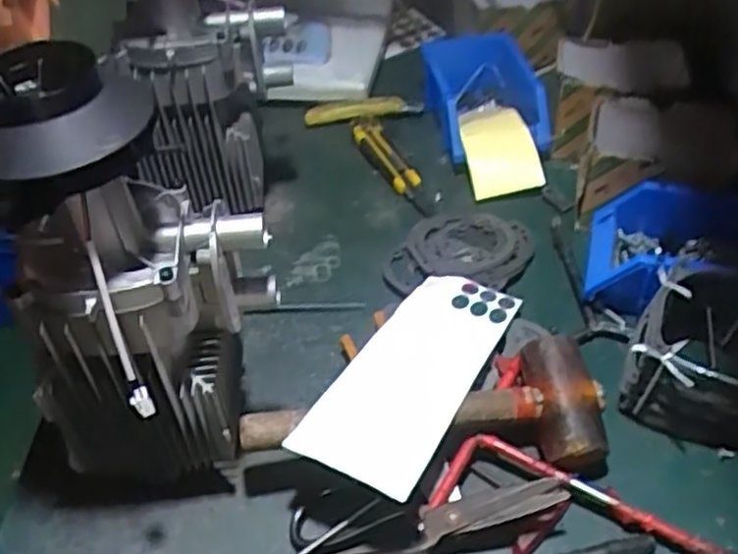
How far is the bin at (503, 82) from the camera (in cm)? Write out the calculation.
Endpoints: (443, 38), (463, 164)
True size ≈ 15.1 cm
Size in the image = √((463 − 443)² + (164 − 38)²) = 128 px
Focal length ≈ 740 px
Depth = focal length × true size ÷ size in the image = 740 × 15.1 ÷ 128 = 87.3 cm
